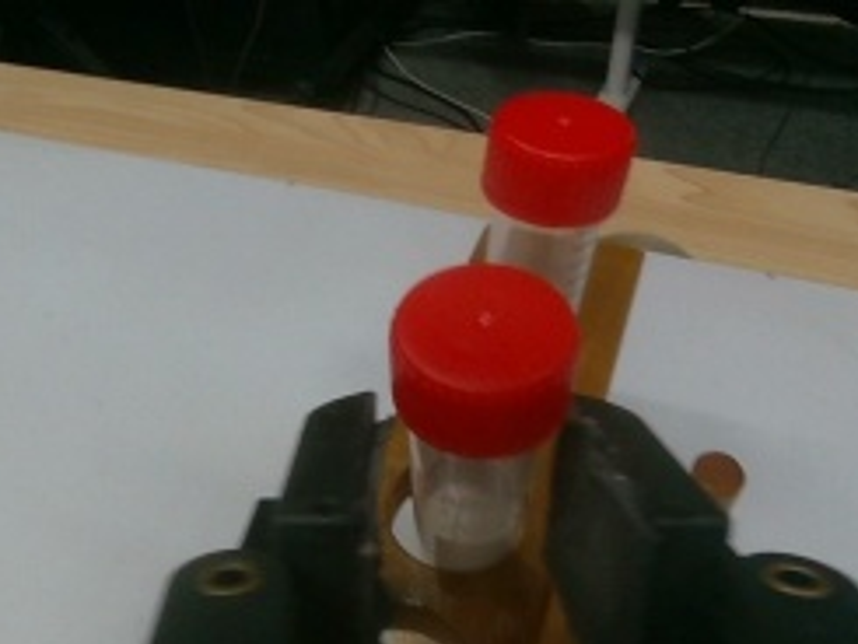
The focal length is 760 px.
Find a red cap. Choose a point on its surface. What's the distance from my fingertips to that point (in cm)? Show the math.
Where the fingertips would meet: pixel (451, 463), depth ≈ 11.2 cm
Red cap: pixel (481, 323), depth ≈ 6.8 cm
Forward = object depth - fingertip depth = 6.8 - 11.2 = -4.4 cm
Right of the fingertips ≈ -0.1 cm
Down from the fingertips ≈ -1.5 cm
Distance = sqrt(forward^2 + right^2 + down^2) = sqrt((-4.4)^2 + (-0.1)^2 + (-1.5)^2) = 4.6 cm
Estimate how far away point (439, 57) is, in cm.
178.4
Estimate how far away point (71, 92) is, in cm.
45.5
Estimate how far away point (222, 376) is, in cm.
26.4
